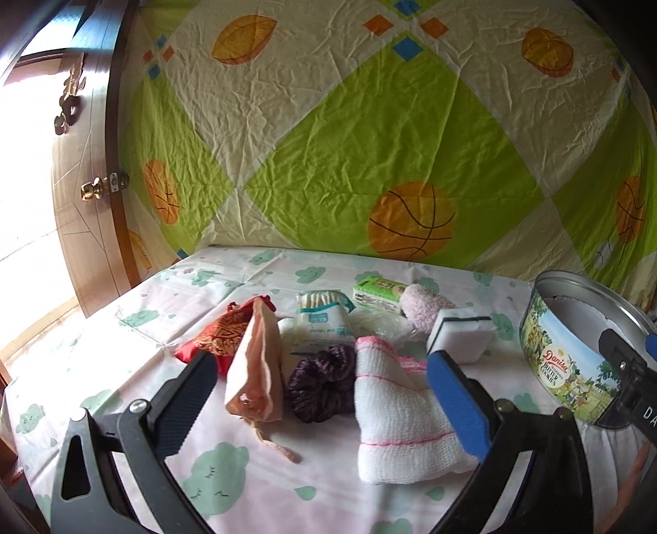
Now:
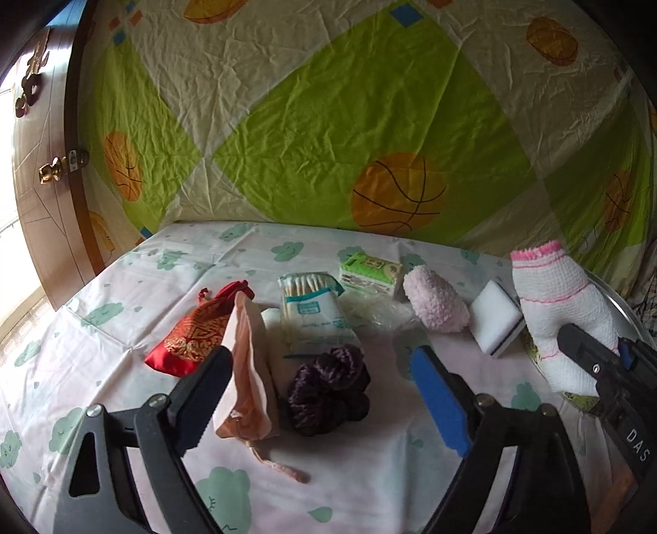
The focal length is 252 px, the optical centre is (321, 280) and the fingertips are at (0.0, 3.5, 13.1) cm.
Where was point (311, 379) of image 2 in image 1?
[310, 370]
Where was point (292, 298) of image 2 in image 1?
[305, 309]
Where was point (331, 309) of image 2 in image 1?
[337, 319]
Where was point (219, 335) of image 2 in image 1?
[240, 336]
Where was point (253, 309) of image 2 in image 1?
[269, 316]
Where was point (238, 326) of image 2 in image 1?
[254, 327]
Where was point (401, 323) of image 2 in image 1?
[403, 335]
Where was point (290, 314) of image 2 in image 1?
[302, 322]
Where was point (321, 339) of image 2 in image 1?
[324, 341]
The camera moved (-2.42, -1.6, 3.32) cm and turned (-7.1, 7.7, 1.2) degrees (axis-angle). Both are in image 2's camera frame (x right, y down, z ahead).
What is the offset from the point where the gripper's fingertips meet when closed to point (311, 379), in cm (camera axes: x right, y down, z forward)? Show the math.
Same point in image 1: (310, 370)
Lens distortion: small
With the camera's turn undone = (310, 370) rotated by (7.1, -7.7, -1.2) degrees = (278, 338)
Parallax in y = 338 - 379 = -41 px
Pixels from centre = 338 - 280 = 58 px
Depth = (focal length * move down - pixels from centre * move ahead) / parallax = (252 * (-1.6) - 58 * 3.32) / (-41) = (-403.2 - 192.56) / (-41) = -595.76 / (-41) = 14.5 cm
Right of the camera ~ -0.6 cm
Down from the camera ~ 6.0 cm
From the fingertips = (right, down, depth) - fingertips = (-0.6, 6.0, 14.5) - (0.0, 3.5, 13.1) = (-0.6, 2.5, 1.4) cm
Between the fingers? no
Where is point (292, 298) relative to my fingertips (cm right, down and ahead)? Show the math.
Same point in image 1: (305, 309)
Lens distortion: small
With the camera's turn undone = (305, 309) rotated by (7.1, -7.7, -1.2) degrees = (271, 279)
Parallax in x = 271 - 292 = -21 px
Pixels from centre = 271 - 321 = -50 px
Depth = (focal length * move right - pixels from centre * move ahead) / parallax = (252 * (-2.42) - (-50) * 3.32) / (-21) = (-609.84 - (-166)) / (-21) = -443.84 / (-21) = 21.1 cm
Right of the camera = (x - centre x) * depth / focal length = (292 - 321) * 21.1 / 252 = -2.4 cm
Down from the camera = (y - centre y) * depth / focal length = (298 - 280) * 21.1 / 252 = 1.5 cm
From the fingertips = (right, down, depth) - fingertips = (-2.4, 1.5, 21.1) - (0.0, 3.5, 13.1) = (-2.4, -2.0, 8.0) cm
Between the fingers? no
